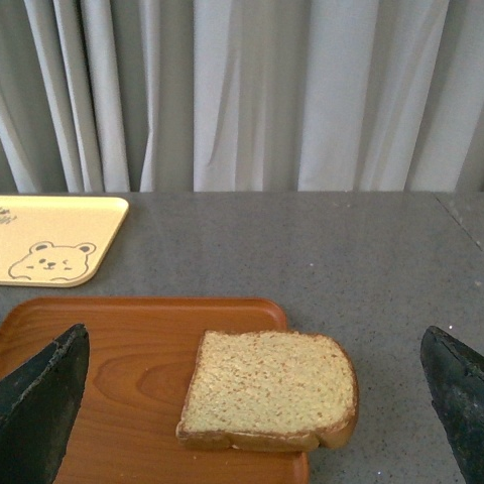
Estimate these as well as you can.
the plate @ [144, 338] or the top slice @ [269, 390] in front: The top slice.
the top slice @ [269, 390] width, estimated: 14.2 cm.
